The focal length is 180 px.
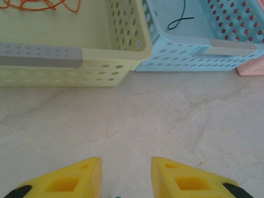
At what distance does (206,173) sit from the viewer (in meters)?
0.072

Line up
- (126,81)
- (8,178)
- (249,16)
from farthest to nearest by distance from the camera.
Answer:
(249,16) → (126,81) → (8,178)

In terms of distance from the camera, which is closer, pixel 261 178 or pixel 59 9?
pixel 59 9

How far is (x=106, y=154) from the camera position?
0.194 metres

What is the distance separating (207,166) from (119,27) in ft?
0.701

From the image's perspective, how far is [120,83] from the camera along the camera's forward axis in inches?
9.21

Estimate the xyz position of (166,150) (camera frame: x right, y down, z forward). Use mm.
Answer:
(42, 65, 222)

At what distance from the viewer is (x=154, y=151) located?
216 millimetres

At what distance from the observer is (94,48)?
0.778 feet

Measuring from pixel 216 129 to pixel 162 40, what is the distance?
0.163m

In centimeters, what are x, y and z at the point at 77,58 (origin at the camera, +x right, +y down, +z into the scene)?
(-4.1, -3.1, 13.1)

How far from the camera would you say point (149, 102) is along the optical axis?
0.787ft

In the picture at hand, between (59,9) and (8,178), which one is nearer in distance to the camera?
(8,178)

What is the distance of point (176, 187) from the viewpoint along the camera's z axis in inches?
2.45

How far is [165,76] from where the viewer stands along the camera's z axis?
0.268 meters

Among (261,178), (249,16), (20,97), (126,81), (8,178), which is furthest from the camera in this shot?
(249,16)

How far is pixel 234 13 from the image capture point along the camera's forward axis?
31.4cm

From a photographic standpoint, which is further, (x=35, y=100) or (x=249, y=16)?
(x=249, y=16)

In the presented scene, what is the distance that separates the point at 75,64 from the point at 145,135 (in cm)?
12.5

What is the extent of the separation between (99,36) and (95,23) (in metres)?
0.023

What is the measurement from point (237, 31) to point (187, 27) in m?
0.082

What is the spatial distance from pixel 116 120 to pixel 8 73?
120 millimetres

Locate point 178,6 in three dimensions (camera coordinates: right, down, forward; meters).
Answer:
(0.088, -0.179, 0.342)
